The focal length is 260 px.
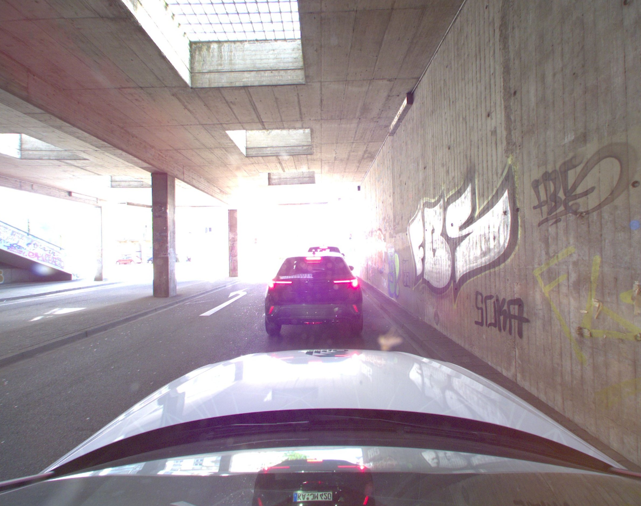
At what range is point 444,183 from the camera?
4.28m

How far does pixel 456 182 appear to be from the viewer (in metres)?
3.91

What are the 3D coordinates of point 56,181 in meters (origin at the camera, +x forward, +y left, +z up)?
(11.82, 11.84, 3.16)

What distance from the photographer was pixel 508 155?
2.80 m

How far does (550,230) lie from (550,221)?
8 cm

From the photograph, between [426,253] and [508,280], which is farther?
[426,253]

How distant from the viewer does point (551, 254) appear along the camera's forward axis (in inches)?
91.2

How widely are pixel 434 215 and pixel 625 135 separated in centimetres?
297

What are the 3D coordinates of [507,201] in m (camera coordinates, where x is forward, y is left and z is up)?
(2.81, -2.04, 0.56)

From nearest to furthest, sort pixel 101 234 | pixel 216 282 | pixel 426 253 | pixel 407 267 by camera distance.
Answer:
1. pixel 426 253
2. pixel 407 267
3. pixel 216 282
4. pixel 101 234

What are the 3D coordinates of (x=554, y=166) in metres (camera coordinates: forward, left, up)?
(2.25, -2.06, 0.75)

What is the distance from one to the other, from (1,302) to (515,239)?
1587cm

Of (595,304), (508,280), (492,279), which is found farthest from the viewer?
(492,279)

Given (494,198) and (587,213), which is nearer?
(587,213)

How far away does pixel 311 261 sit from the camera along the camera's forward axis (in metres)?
4.87

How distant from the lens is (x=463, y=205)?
3709 millimetres

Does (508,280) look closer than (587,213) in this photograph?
No

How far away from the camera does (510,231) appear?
2800 mm

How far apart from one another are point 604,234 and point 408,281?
4449mm

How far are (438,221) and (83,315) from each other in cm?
805

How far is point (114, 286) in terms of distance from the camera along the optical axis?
45.6ft

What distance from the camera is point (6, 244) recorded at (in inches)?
493

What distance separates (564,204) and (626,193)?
17.3 inches
